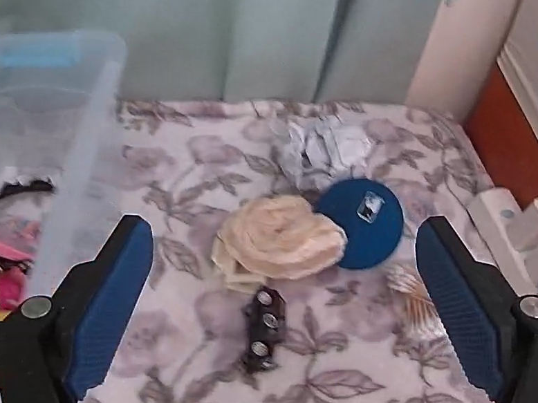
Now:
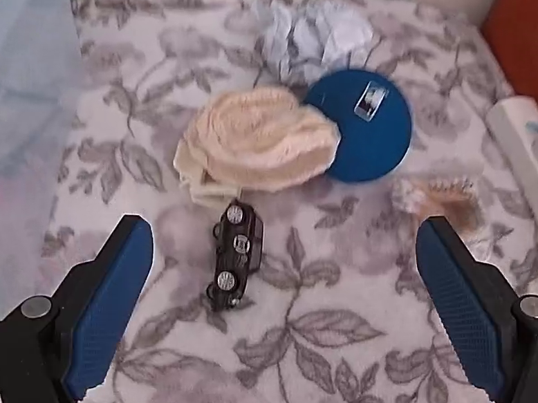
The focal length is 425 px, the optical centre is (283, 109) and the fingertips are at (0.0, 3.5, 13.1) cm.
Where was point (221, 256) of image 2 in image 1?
[254, 330]
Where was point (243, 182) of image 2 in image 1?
[270, 273]
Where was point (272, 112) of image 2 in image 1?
[292, 217]
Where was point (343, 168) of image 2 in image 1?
[348, 260]
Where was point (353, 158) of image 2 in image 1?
[356, 253]
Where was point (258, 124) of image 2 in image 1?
[282, 228]
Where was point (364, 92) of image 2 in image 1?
[365, 200]
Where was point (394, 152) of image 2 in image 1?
[389, 244]
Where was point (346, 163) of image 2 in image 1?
[351, 256]
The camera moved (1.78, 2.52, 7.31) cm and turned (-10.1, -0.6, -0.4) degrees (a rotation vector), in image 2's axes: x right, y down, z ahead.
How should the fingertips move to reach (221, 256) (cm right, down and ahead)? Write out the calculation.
Match in image 1: (254, 330)
Lens distortion: significant, but it mostly cancels in the depth
Without the rotation = (254, 330) rotated by (10.1, 0.6, 0.4) degrees = (259, 242)
Disparity in x = 259 - 221 = 38 px
Pixels from centre = 259 - 283 = -24 px
Depth = (focal length * move right - pixels from centre * move ahead) / disparity = (425 * 1.78 - (-24) * 7.31) / 38 = (756.5 - (-175.44)) / 38 = 931.94 / 38 = 24.5 cm
Right of the camera ~ -3.8 cm
Down from the camera ~ 8.9 cm
Offset = (right, down, depth) - fingertips = (-3.8, 8.9, 24.5) - (0.0, 3.5, 13.1) = (-3.8, 5.4, 11.4) cm
Would closing now pinch that exact spot? no
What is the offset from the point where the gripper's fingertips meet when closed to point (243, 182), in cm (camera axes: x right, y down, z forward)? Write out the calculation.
Match in image 1: (270, 273)
Lens distortion: small
Without the rotation = (270, 273) rotated by (10.1, 0.6, 0.4) degrees = (274, 192)
Disparity in x = 274 - 243 = 31 px
Pixels from centre = 274 - 283 = -9 px
Depth = (focal length * move right - pixels from centre * move ahead) / disparity = (425 * 1.78 - (-9) * 7.31) / 31 = (756.5 - (-65.79)) / 31 = 822.29 / 31 = 26.5 cm
Right of the camera = (x - centre x) * depth / focal length = (243 - 283) * 26.5 / 425 = -2.5 cm
Down from the camera = (y - centre y) * depth / focal length = (182 - 109) * 26.5 / 425 = 4.6 cm
Offset = (right, down, depth) - fingertips = (-2.5, 4.6, 26.5) - (0.0, 3.5, 13.1) = (-2.5, 1.1, 13.4) cm
Would closing now pinch that exact spot? no
